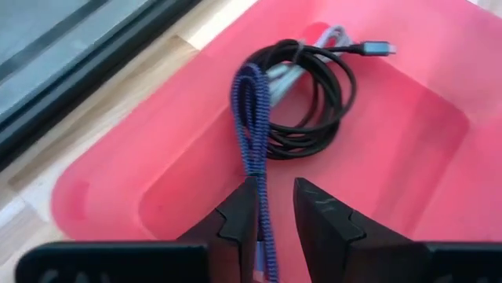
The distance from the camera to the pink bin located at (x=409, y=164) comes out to 21 cm.
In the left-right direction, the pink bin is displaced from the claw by 12 cm right.
